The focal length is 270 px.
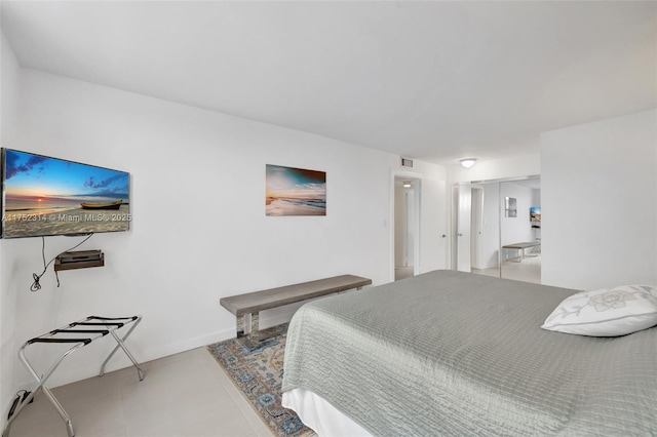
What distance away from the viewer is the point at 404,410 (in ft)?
3.62

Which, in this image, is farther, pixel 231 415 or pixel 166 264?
pixel 166 264

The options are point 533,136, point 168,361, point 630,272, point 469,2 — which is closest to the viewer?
point 469,2

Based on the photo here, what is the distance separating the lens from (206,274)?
2.77 metres

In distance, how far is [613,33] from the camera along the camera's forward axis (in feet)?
5.40

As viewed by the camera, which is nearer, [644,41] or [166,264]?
[644,41]

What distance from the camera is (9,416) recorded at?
66.8 inches

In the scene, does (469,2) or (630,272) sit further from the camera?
(630,272)

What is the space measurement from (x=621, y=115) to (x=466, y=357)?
3.69 meters

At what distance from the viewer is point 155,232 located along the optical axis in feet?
8.18

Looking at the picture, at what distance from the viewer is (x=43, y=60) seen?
74.7 inches

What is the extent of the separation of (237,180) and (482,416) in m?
2.81

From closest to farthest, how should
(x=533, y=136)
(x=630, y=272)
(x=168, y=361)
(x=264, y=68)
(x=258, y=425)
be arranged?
(x=258, y=425) → (x=264, y=68) → (x=168, y=361) → (x=630, y=272) → (x=533, y=136)

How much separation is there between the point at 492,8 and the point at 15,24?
271cm

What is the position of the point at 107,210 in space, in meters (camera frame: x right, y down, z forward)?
(-1.77, -0.06, 2.13)

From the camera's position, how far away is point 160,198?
2.52 meters

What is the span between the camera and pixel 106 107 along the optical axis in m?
2.28

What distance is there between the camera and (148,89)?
2.34 meters

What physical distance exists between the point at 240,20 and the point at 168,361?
279 centimetres

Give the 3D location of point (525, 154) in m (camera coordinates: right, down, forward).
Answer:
(3.36, -1.10, 4.55)

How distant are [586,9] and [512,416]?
2.04 meters

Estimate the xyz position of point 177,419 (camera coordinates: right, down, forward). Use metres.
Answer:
(-0.99, 1.31, 1.74)

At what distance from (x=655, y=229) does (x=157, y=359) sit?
5.14m
